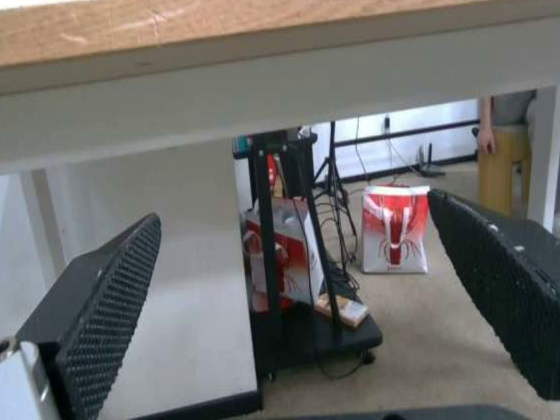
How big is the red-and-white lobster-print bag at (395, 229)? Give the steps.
Real size ~ 26.5 cm
Edge pixels: (362, 228), (424, 230)
Size in the image = sqrt((424 - 362)**2 + (230 - 228)**2) = 62 px
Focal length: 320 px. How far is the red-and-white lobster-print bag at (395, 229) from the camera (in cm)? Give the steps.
Distance from the camera = focal length * real size / size in the image = 320 * 26.5 / 62 = 136.8 cm
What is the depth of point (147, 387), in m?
0.919
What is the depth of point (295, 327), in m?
1.130
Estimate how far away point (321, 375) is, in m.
1.040
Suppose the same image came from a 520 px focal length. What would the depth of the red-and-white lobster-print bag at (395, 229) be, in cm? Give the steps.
Distance from the camera = focal length * real size / size in the image = 520 * 26.5 / 62 = 222.3 cm
